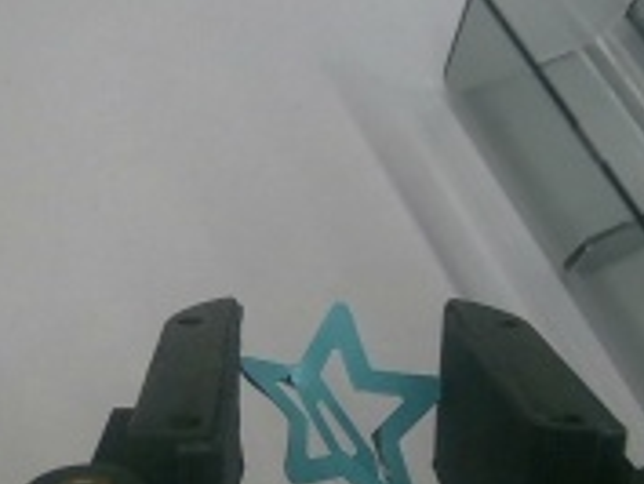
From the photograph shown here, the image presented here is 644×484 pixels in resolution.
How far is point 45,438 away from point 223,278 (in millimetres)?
57

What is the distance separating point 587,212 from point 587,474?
119 mm

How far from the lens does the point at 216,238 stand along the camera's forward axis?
0.652ft

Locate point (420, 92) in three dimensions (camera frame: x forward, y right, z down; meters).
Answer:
(0.227, 0.027, -0.041)

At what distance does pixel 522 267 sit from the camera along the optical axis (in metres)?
0.206

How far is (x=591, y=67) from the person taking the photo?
0.235 meters

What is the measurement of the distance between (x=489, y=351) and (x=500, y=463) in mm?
12

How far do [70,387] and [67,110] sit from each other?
7.7 cm

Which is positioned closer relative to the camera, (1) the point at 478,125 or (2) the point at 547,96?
(2) the point at 547,96

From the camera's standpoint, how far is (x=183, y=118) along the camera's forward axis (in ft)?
0.702

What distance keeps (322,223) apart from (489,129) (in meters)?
0.049

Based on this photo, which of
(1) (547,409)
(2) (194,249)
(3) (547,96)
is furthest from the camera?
(2) (194,249)

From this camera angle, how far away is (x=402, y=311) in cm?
19.6

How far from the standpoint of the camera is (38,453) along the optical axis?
0.169 meters

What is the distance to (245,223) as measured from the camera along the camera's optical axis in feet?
0.661

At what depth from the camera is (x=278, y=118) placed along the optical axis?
21.7 cm

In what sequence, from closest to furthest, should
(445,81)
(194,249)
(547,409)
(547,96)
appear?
(547,409), (547,96), (194,249), (445,81)

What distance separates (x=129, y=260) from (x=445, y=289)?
0.259 feet

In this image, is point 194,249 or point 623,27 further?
point 623,27

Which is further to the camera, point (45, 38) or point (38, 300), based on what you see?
point (45, 38)

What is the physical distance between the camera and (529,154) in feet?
0.634

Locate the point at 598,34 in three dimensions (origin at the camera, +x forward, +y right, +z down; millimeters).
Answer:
(236, 77, -58)

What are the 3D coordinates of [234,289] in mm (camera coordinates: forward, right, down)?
(193, -22, 12)
